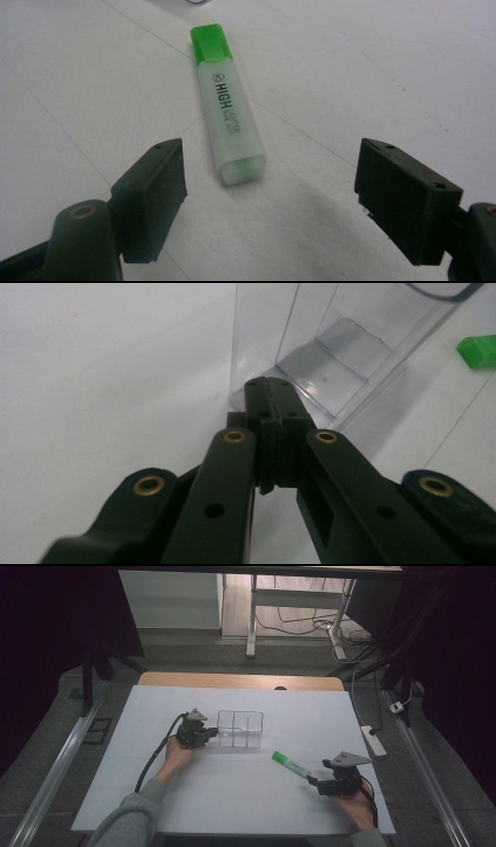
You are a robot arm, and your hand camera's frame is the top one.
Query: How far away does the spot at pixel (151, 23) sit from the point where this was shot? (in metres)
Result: Seen from the camera, the spot at pixel (151, 23) lies at a depth of 0.208 m.
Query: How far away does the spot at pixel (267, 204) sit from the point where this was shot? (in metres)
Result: Seen from the camera, the spot at pixel (267, 204) lies at a depth of 0.126 m.
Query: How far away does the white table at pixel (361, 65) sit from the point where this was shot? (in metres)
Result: Seen from the camera, the white table at pixel (361, 65) lies at a depth of 0.177 m.
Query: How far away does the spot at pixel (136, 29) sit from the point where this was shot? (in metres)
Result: Seen from the camera, the spot at pixel (136, 29) lies at a depth of 0.204 m.
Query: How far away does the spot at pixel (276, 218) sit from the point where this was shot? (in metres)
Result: Seen from the camera, the spot at pixel (276, 218) lies at a depth of 0.122 m.
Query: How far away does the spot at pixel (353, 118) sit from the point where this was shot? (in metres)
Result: Seen from the camera, the spot at pixel (353, 118) lies at a depth of 0.153 m.
